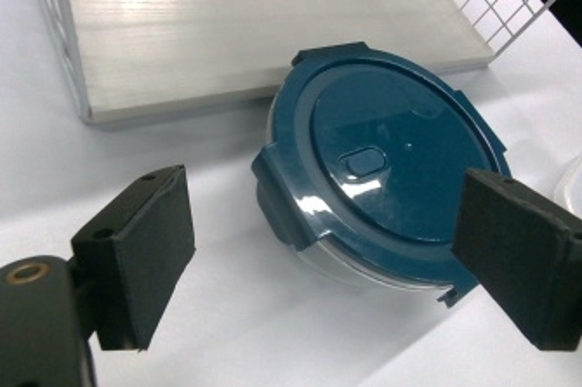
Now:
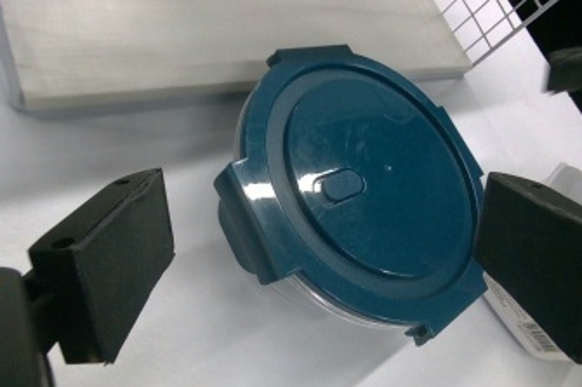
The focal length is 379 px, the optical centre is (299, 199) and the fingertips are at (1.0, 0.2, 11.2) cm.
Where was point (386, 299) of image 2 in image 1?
[415, 261]
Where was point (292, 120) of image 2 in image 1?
[317, 109]
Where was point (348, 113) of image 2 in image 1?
[368, 100]
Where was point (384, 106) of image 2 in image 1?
[403, 93]
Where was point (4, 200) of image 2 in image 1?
[77, 198]
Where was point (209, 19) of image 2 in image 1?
[240, 35]
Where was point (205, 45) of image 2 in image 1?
[239, 57]
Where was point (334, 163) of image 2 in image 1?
[357, 144]
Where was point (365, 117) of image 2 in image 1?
[385, 103]
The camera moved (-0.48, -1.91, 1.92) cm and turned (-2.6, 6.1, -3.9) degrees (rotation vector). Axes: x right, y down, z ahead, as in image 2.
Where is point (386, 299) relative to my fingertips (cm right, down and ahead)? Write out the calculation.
Match in image 1: (415, 261)
Lens distortion: small
With the camera's turn undone = (415, 261) rotated by (2.6, -6.1, 3.9) degrees = (368, 248)
Shift in y = 248 − 299 = -51 px
Pixels from centre = 248 − 199 = 49 px
Depth = (focal length × move down − pixels from centre × move ahead) ÷ shift = (379 × (-1.91) − 49 × 1.92) ÷ (-51) = (-723.89 − 94.08) ÷ (-51) = -817.97 ÷ (-51) = 16.0 cm
Right of the camera = (x − centre x) × depth ÷ focal length = (386 − 299) × 16.0 ÷ 379 = 3.7 cm
Down from the camera = (y − centre y) × depth ÷ focal length = (299 − 199) × 16.0 ÷ 379 = 4.2 cm
From the fingertips = (right, down, depth) − fingertips = (3.7, 4.2, 16.0) − (1.0, 0.2, 11.2) = (2.7, 4.0, 4.8) cm
Between the fingers? no
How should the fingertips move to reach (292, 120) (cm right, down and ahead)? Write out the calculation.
Match in image 1: (317, 109)
Lens distortion: small
With the camera's turn undone = (317, 109) rotated by (2.6, -6.1, 3.9) degrees = (283, 91)
Shift in y = 91 − 120 = -29 px
Pixels from centre = 91 − 199 = -108 px
Depth = (focal length × move down − pixels from centre × move ahead) ÷ shift = (379 × (-1.91) − (-108) × 1.92) ÷ (-29) = (-723.89 − (-207.36)) ÷ (-29) = -516.53 ÷ (-29) = 17.8 cm
Right of the camera = (x − centre x) × depth ÷ focal length = (292 − 299) × 17.8 ÷ 379 = -0.3 cm
Down from the camera = (y − centre y) × depth ÷ focal length = (120 − 199) × 17.8 ÷ 379 = -3.7 cm
From the fingertips = (right, down, depth) − fingertips = (-0.3, -3.7, 17.8) − (1.0, 0.2, 11.2) = (-1.3, -3.9, 6.6) cm
Between the fingers? no
